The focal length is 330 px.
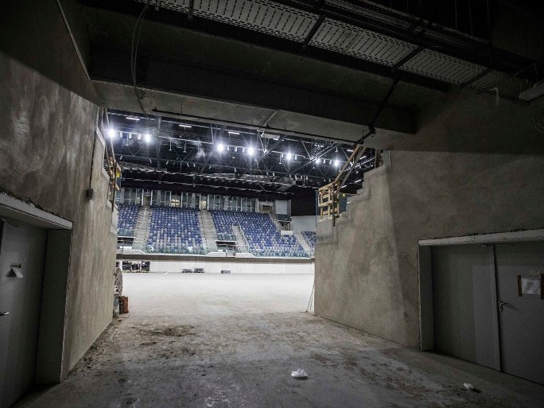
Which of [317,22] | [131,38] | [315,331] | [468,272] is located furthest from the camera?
[315,331]

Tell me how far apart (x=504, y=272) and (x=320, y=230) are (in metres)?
4.11

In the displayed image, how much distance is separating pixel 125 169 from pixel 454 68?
76.6 ft

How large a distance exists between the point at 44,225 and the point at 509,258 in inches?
220

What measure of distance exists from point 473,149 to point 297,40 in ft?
9.39

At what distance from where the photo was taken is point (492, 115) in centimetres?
436

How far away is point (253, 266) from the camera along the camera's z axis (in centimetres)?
2621

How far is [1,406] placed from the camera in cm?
275

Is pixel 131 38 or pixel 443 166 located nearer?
pixel 131 38

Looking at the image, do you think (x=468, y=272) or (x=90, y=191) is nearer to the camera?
(x=90, y=191)

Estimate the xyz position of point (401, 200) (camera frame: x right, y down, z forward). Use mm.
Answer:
(2207, -53, 5659)

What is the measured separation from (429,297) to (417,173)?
200cm

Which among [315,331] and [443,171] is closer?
[443,171]

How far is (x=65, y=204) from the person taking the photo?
3386 mm

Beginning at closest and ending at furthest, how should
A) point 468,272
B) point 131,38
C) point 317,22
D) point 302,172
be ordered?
point 317,22 → point 131,38 → point 468,272 → point 302,172

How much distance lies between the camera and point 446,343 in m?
5.15

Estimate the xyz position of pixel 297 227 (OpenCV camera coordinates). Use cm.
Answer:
(250, 227, 3200)

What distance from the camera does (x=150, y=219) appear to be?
27973 millimetres

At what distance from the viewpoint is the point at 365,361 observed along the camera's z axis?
4619 millimetres

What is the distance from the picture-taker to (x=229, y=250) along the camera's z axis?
27.3 metres

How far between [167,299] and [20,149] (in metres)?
8.55

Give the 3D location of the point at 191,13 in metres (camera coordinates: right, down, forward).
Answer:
(-0.77, -1.80, 3.06)

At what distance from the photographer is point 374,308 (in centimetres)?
608
